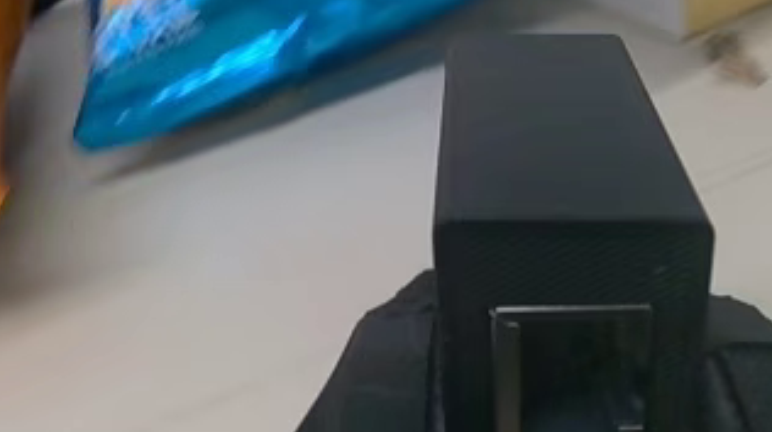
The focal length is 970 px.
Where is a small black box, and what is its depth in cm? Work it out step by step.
Position in the image: (575, 235)
Edge pixels: (443, 397), (695, 397)
Size in the image = 695 - 443 = 252 px
Actual size ≈ 1.8 cm
Distance from the camera = focal length · actual size / size in the image = 970 · 1.8 / 252 = 6.9 cm
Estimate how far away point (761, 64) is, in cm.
26.4
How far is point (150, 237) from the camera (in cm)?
23.5
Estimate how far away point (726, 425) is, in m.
0.068
